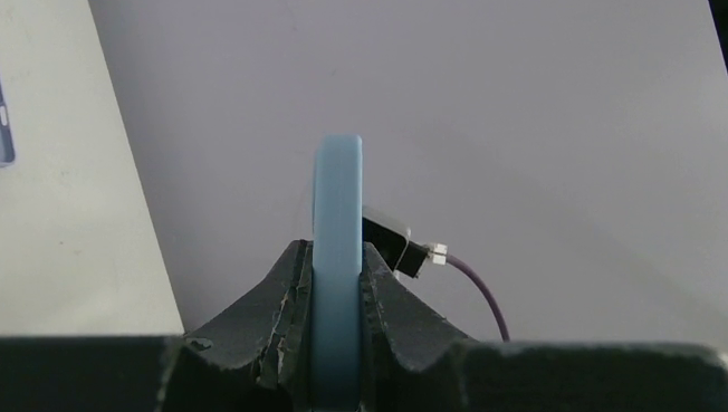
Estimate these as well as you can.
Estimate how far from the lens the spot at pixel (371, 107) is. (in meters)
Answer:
0.738 m
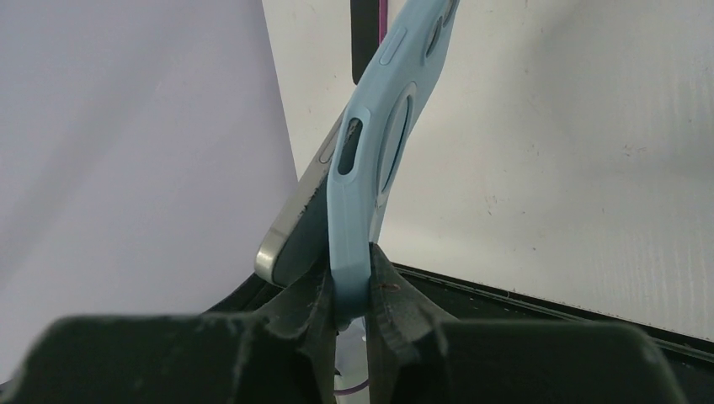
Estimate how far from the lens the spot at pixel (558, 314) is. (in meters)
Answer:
0.273 m
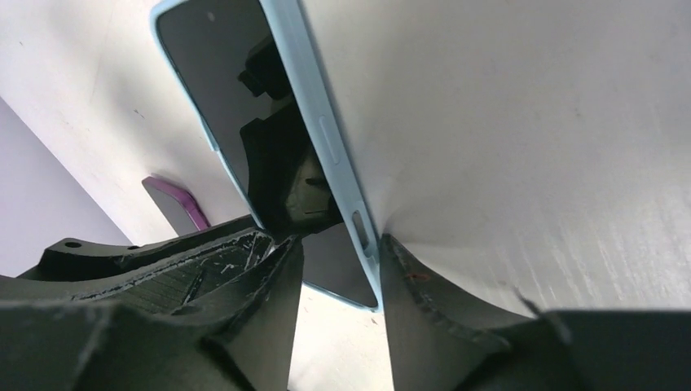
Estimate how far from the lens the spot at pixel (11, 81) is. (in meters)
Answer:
0.442 m
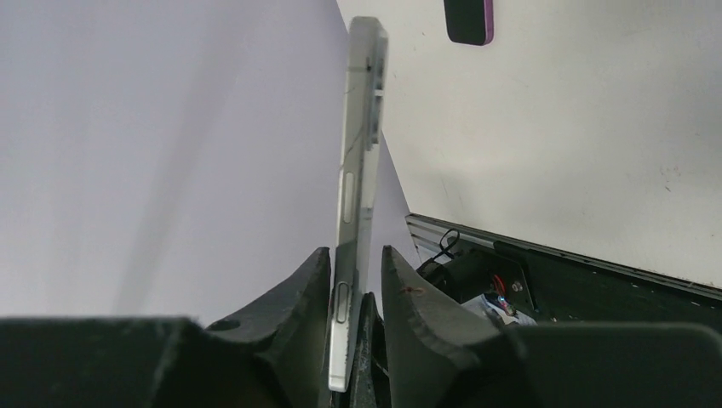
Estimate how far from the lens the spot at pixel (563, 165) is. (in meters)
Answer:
0.327 m
